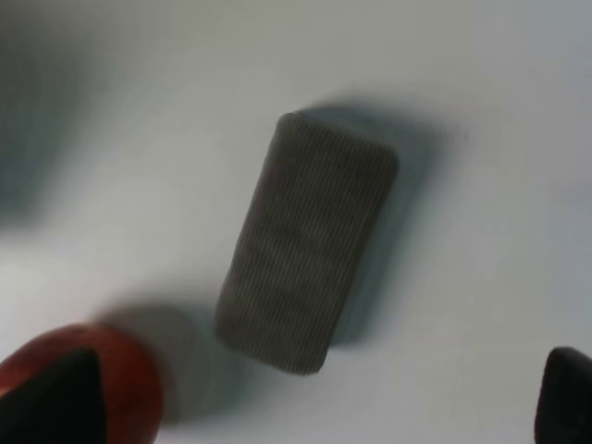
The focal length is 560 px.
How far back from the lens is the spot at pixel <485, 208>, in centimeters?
26.5cm
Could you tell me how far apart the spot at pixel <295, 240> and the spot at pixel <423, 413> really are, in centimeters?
12.5cm
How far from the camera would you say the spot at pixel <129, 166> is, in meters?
0.288m
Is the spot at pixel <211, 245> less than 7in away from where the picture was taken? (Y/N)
N
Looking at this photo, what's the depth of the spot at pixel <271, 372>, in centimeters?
30.7cm
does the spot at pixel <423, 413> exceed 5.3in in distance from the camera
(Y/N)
Y
